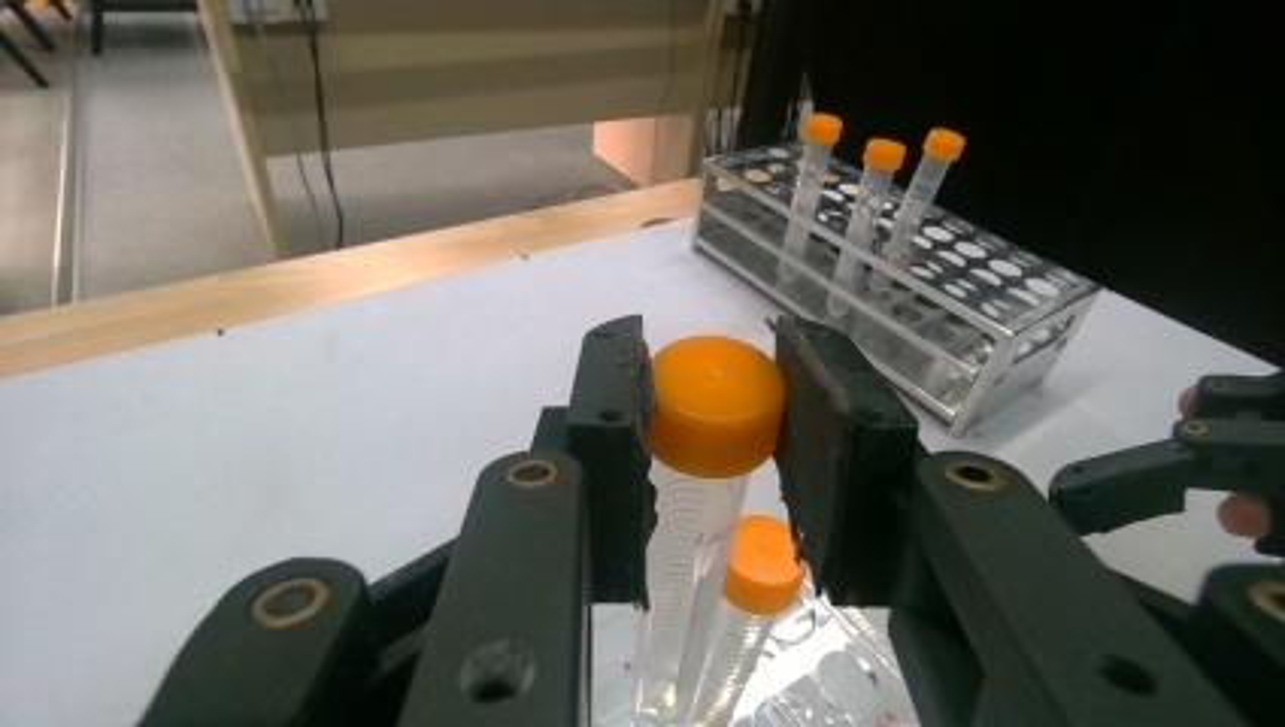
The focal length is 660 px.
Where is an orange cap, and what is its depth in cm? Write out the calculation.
Pixel: (765, 570)
Endpoints: (756, 614), (775, 519)
Size in the image = sqrt((775 - 756)^2 + (614 - 519)^2) = 97 px
Physical size ≈ 2.2 cm
Depth = focal length * physical size / size in the image = 660 * 2.2 / 97 = 15.0 cm
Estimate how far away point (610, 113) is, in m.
1.751
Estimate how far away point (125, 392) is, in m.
0.339
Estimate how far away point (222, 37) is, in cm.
125.2
